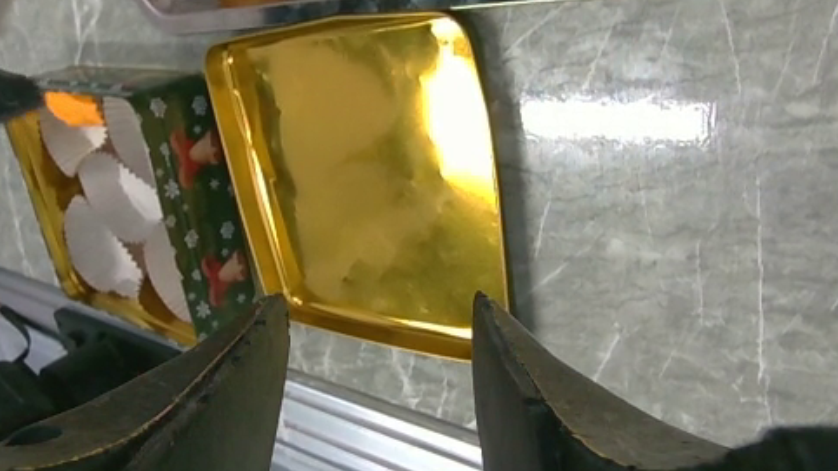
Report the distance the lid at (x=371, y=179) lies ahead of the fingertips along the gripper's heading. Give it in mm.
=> 172 mm
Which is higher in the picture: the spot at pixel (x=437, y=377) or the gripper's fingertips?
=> the gripper's fingertips
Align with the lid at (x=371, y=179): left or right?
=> left
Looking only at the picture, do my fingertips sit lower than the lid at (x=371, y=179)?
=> yes
